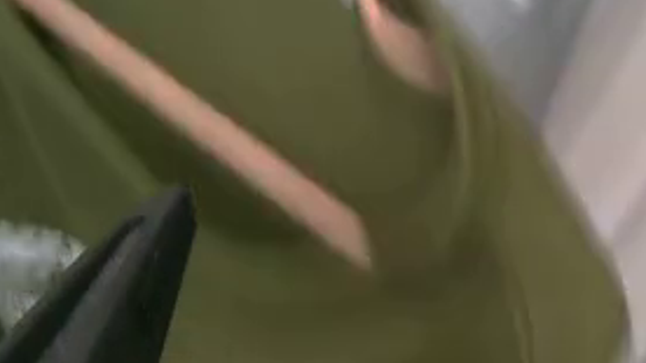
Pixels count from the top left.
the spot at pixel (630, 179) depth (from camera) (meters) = 1.20
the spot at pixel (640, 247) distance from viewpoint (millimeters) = 1243
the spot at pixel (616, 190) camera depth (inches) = 48
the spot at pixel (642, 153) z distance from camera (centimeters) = 117
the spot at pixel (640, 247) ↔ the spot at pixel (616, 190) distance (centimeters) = 11
